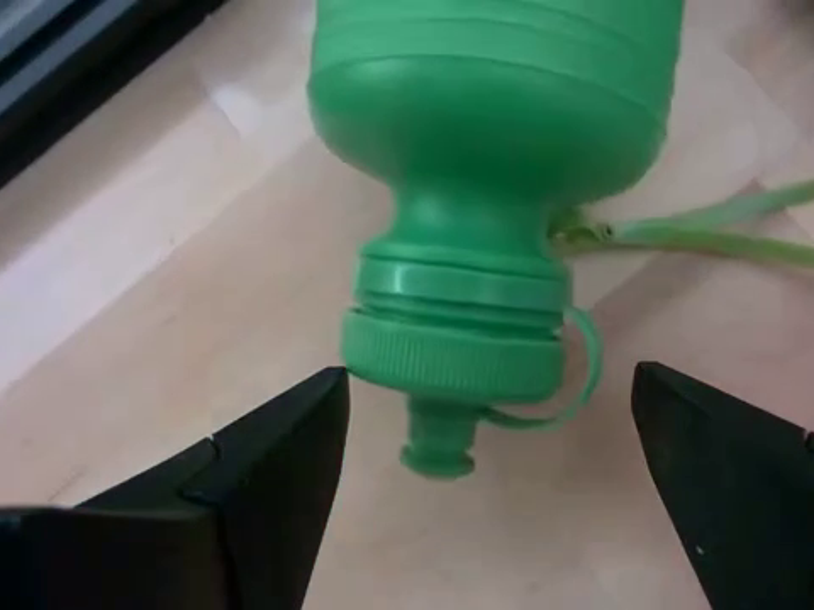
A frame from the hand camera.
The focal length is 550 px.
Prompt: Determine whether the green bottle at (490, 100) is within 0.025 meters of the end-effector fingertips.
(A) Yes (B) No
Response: B

